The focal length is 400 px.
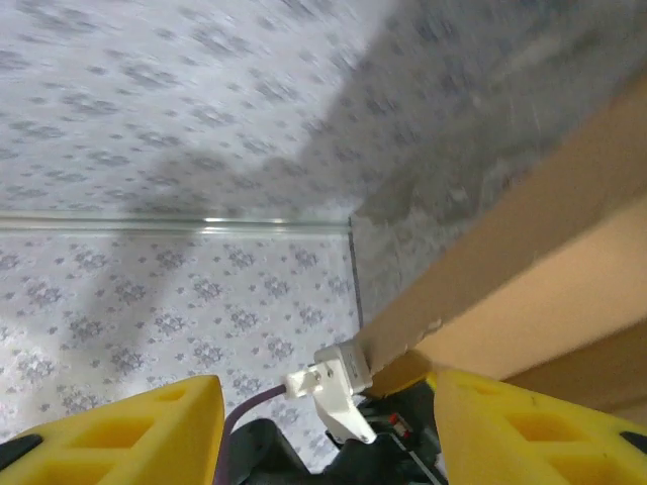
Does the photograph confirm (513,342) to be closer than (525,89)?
Yes

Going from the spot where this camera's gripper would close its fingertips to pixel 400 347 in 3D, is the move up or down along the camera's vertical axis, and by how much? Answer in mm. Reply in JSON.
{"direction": "down", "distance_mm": 44}

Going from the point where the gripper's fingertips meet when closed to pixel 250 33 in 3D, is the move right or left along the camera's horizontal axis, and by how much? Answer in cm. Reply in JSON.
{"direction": "left", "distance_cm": 6.9}

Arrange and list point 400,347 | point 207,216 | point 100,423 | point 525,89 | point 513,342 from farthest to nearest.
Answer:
point 207,216
point 525,89
point 513,342
point 400,347
point 100,423

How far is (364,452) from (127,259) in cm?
56.6

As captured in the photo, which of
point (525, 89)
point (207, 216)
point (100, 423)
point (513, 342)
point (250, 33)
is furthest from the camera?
point (207, 216)

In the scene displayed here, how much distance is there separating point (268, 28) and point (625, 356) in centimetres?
39.7

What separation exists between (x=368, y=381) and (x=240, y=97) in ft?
1.068

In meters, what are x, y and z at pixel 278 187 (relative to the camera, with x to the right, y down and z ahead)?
(-0.078, -0.093, 0.663)

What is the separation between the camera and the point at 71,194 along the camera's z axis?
614 mm

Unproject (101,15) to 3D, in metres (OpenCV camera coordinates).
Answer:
(-0.184, -0.188, 0.323)

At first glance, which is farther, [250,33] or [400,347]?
[250,33]

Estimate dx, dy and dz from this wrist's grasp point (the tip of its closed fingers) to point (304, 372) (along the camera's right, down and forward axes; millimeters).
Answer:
(-18, 74, 241)

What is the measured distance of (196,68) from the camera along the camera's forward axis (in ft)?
1.274

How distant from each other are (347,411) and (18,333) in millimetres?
588

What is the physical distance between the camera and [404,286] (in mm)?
615

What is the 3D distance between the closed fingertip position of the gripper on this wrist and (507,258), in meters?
0.191

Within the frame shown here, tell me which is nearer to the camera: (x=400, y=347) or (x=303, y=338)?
(x=400, y=347)

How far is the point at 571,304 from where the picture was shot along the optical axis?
11.21 inches

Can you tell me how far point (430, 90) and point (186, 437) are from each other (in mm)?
464

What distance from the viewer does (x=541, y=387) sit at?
1.168ft

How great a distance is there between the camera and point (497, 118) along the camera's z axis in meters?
0.429

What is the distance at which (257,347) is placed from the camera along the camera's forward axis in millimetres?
722

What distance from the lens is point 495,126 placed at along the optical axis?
433 millimetres

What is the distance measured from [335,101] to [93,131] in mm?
291

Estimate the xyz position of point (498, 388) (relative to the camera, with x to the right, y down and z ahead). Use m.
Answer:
(0.036, 0.030, 0.080)

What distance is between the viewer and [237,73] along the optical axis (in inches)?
15.80
